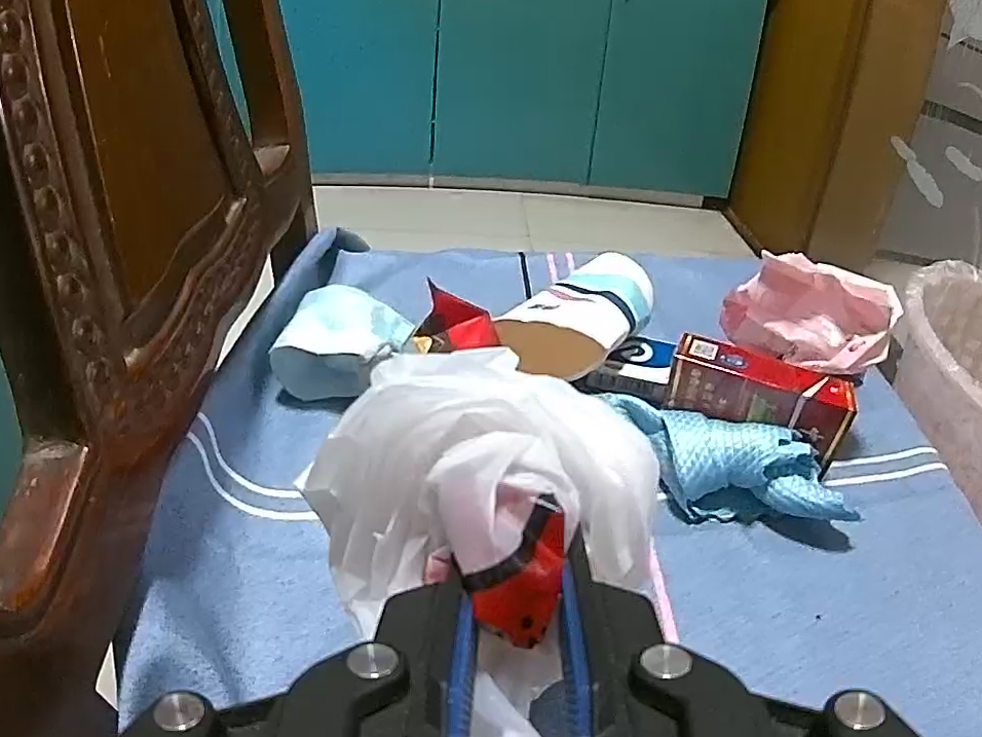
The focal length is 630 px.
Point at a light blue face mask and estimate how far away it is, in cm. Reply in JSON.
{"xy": [325, 357], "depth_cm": 30.3}
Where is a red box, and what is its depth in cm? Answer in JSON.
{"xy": [719, 379], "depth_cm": 28.3}
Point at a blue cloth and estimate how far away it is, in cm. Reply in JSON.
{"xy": [719, 472], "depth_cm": 26.8}
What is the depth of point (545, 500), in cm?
10.4
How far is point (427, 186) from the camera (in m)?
1.647
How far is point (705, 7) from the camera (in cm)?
135.7
